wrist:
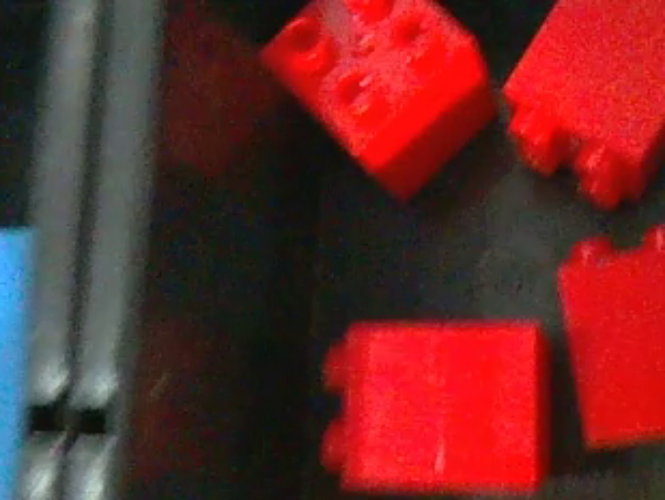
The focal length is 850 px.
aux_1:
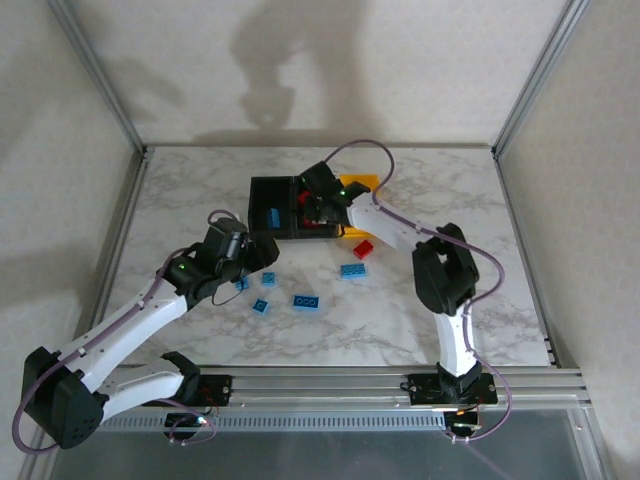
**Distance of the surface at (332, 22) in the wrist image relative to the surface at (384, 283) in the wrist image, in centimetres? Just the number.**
6.0

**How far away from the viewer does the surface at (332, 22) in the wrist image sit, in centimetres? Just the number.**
17.8

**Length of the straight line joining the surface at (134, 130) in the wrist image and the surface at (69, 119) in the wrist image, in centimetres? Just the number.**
1.2

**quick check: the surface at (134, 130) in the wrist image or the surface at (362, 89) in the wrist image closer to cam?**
surface at (134, 130) in the wrist image

